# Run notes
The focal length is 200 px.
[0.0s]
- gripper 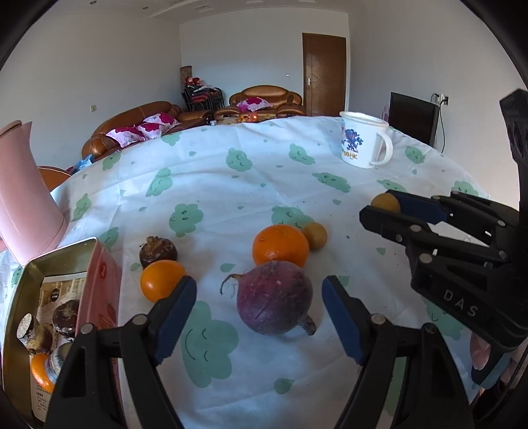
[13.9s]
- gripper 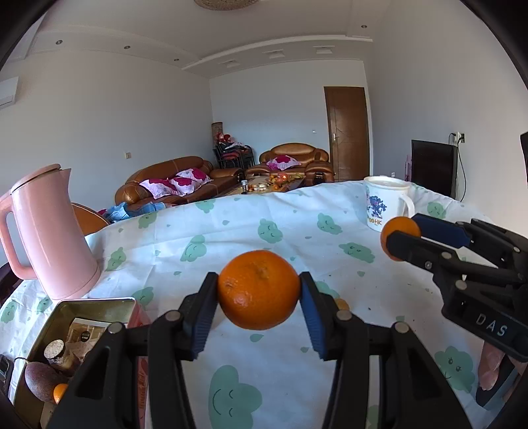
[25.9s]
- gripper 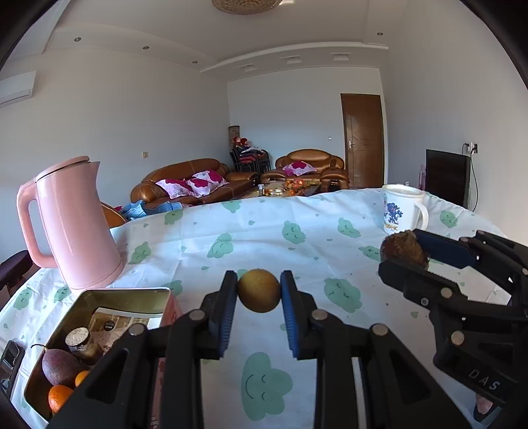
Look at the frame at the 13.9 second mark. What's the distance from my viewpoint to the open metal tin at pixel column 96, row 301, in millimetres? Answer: 170 mm
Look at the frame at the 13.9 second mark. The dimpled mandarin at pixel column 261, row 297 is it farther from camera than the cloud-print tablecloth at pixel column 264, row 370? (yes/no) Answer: no
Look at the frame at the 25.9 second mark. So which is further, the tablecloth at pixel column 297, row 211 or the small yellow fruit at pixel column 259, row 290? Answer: the tablecloth
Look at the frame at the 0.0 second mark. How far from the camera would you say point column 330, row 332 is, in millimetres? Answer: 126 mm
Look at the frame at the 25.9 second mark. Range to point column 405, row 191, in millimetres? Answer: 347 mm
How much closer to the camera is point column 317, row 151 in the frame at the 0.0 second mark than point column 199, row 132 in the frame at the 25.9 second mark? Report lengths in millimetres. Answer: 3110 mm
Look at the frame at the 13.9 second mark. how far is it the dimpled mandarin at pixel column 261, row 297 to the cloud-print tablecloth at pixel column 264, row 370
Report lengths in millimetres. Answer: 105 mm
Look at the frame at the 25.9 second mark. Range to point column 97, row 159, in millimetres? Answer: 1769 mm
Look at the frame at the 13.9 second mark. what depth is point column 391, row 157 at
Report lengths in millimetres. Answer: 2723 mm
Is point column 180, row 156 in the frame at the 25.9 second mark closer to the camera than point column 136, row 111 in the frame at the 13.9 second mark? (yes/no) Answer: no
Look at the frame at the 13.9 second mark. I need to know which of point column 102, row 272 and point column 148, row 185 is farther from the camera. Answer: point column 148, row 185
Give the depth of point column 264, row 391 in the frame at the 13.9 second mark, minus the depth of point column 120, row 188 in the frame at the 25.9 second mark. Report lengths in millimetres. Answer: -2036 mm
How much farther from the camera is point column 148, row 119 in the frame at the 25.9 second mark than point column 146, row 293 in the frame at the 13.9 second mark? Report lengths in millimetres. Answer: 2148 mm
